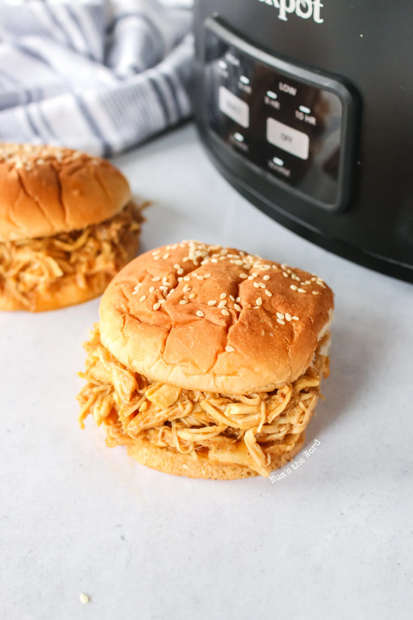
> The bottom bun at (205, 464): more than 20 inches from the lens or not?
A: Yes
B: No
B
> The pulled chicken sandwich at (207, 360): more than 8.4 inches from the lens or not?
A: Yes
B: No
A
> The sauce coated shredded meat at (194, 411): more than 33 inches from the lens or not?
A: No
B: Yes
A
